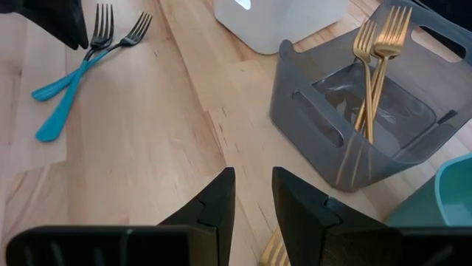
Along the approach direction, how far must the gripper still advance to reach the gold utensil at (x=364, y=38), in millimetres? 196 millimetres.
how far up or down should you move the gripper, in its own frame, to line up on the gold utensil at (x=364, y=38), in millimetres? 63 millimetres up.
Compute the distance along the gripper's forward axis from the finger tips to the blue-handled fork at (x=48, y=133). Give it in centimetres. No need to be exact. 12 centimetres.
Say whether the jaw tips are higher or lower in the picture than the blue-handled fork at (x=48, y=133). Lower.
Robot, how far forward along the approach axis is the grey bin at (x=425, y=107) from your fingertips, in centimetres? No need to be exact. 19 centimetres.
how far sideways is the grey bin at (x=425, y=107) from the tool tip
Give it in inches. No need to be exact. 9 inches to the right.
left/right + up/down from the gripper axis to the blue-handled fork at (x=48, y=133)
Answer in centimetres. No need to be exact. 20 centimetres to the left, then 3 centimetres down.
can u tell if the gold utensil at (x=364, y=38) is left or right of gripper Right.
